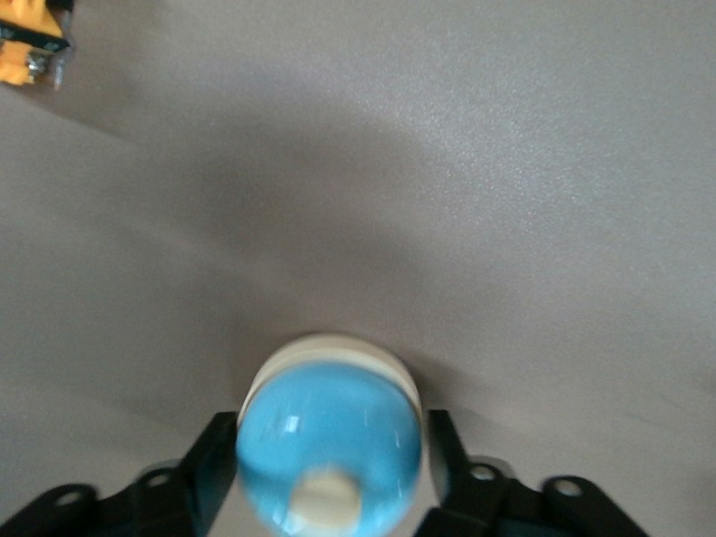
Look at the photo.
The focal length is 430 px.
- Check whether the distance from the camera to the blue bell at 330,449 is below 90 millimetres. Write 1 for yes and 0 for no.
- 0
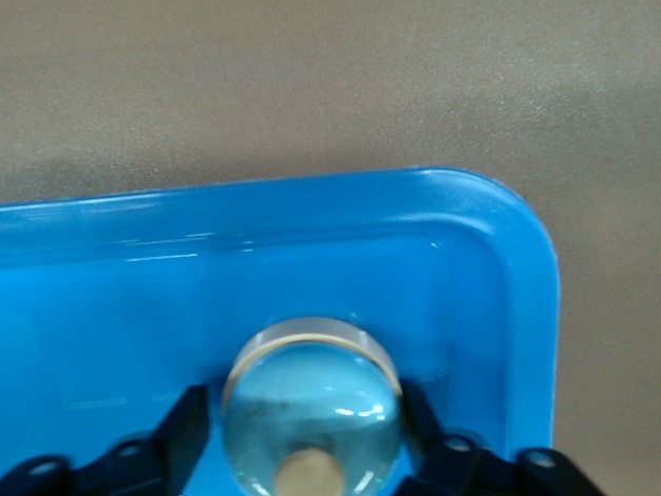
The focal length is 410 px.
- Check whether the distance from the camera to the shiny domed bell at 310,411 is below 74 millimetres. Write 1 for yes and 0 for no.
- 0
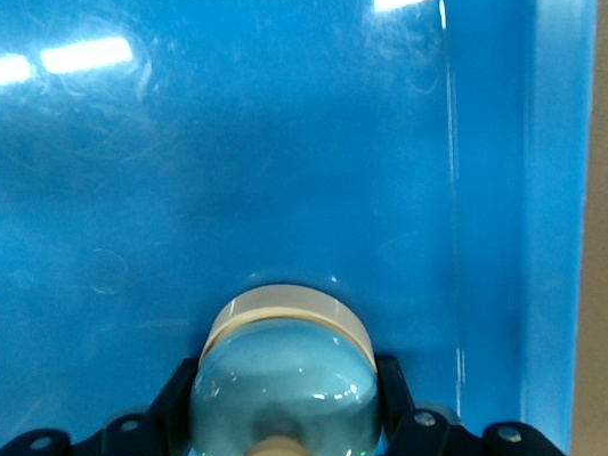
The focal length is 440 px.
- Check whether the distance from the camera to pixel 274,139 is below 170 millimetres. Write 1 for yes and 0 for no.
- 1
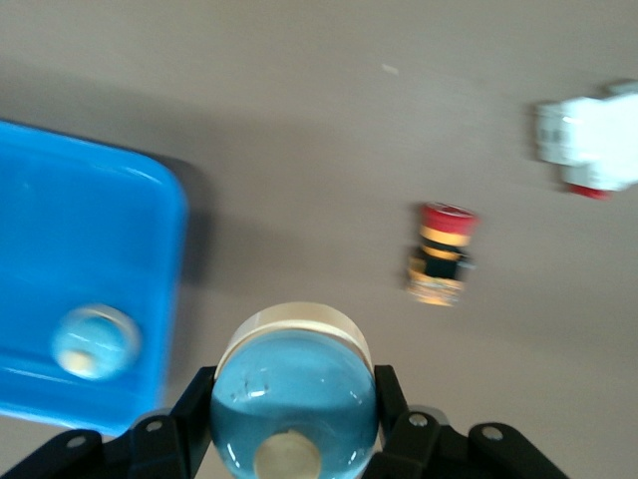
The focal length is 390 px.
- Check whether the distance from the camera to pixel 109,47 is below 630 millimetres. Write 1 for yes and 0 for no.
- 1
